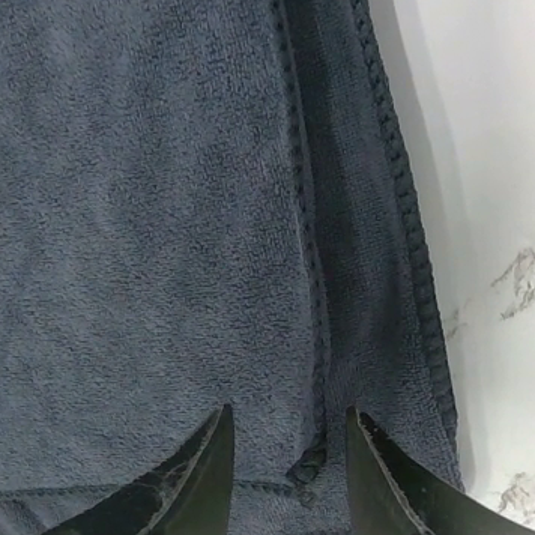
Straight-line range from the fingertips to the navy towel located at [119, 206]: 8.5 cm.
